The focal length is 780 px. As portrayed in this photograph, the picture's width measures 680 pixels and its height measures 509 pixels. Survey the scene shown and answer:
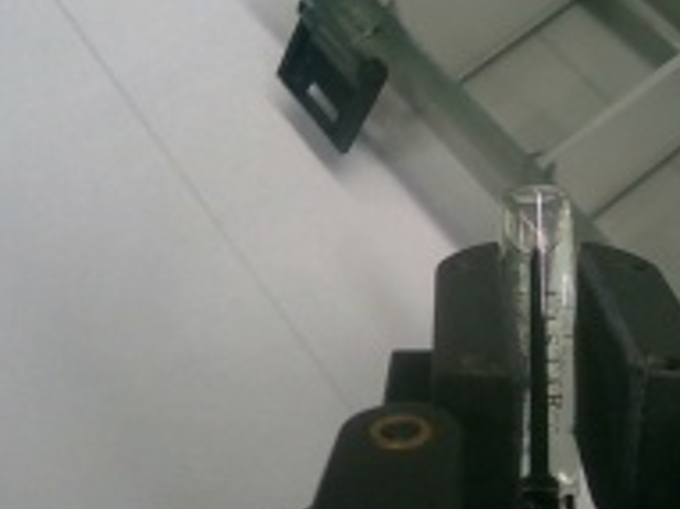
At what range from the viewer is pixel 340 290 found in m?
0.179

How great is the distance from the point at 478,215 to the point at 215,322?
0.065 m

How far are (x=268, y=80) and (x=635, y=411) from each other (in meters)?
0.154

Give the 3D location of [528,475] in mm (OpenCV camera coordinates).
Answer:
(22, 25, 86)

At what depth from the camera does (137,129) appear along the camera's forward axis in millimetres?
209

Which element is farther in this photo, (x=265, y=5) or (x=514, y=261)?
(x=265, y=5)

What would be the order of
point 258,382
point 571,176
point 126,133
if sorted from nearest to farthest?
1. point 571,176
2. point 258,382
3. point 126,133

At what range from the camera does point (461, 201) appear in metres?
0.180

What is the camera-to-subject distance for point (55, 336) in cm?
19.2

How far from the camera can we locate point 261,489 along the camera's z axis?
0.166 meters

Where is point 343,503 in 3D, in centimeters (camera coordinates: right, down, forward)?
(0.0, 2.0, 6.2)

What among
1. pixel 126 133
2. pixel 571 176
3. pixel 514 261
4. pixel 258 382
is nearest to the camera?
pixel 514 261

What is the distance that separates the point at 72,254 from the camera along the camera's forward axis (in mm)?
199

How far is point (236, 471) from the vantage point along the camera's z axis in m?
0.169

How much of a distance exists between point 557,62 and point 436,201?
0.047 meters

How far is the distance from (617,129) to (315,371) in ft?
0.271

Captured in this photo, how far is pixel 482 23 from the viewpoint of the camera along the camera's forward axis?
17.7 cm

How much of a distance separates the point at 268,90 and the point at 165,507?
4.05 inches

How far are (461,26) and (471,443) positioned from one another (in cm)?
12.1

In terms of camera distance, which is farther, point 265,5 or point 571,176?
point 265,5

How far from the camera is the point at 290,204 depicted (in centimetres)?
19.0

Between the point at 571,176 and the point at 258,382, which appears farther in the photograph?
the point at 258,382

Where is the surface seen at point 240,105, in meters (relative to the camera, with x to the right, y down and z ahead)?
(-0.024, -0.038, 0.205)
